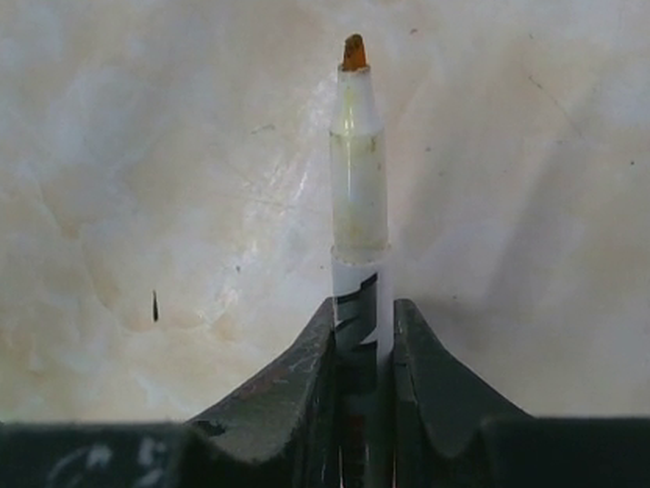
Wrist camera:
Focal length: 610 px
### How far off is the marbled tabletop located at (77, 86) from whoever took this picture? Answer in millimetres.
180 millimetres.

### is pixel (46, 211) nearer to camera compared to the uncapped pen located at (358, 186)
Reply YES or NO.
NO

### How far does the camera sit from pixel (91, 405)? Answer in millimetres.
Depth: 188 millimetres.

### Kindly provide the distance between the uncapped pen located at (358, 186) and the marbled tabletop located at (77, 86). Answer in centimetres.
Around 11.5 centimetres.

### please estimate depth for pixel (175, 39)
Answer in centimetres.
16.8 centimetres from the camera.

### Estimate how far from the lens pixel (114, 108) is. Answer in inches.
The camera is 6.9 inches from pixel (114, 108).

